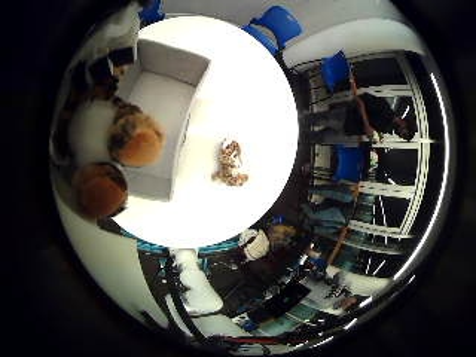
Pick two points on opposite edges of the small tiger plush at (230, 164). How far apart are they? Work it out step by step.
Real size ≈ 14.4 cm
Edge pixels: (230, 140), (230, 185)
Apparent size = 185 - 140 = 45 px
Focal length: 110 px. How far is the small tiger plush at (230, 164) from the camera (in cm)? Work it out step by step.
Distance = focal length * real size / apparent size = 110 * 14.4 / 45 = 35.2 cm
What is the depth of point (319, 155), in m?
2.43
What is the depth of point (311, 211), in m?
1.18
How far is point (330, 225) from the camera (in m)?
1.08
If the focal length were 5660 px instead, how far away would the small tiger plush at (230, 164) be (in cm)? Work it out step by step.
Distance = focal length * real size / apparent size = 5660 * 14.4 / 45 = 1811.2 cm
